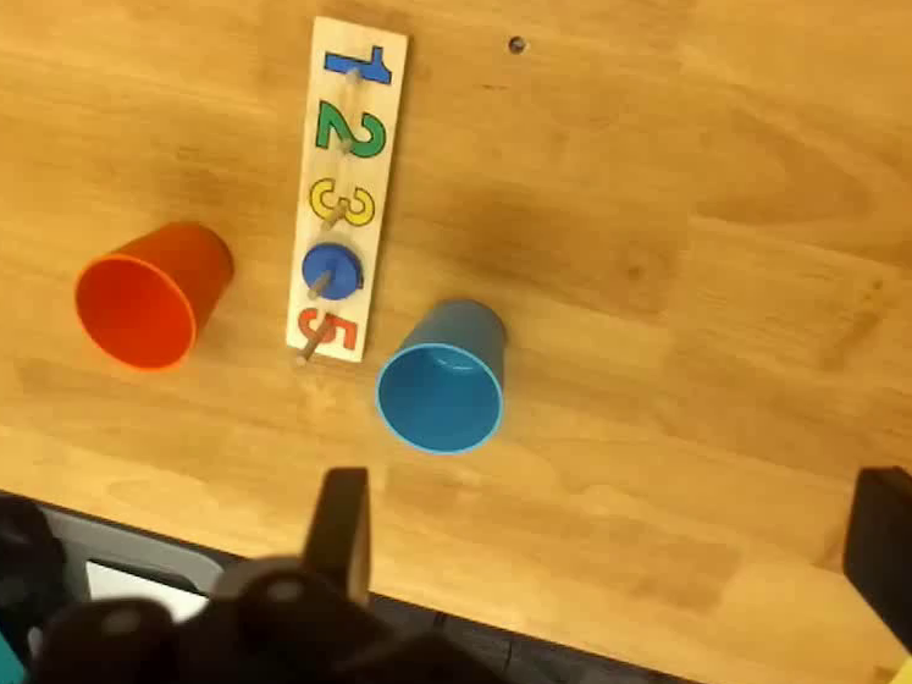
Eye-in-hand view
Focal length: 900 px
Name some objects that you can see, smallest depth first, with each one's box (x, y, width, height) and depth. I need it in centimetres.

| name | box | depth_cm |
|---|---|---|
| wooden number peg board | [286, 17, 122, 346] | 50.9 |
| blue ring | [302, 242, 62, 58] | 56.5 |
| orange cup | [74, 222, 159, 148] | 58.4 |
| blue cup | [376, 300, 129, 154] | 59.4 |

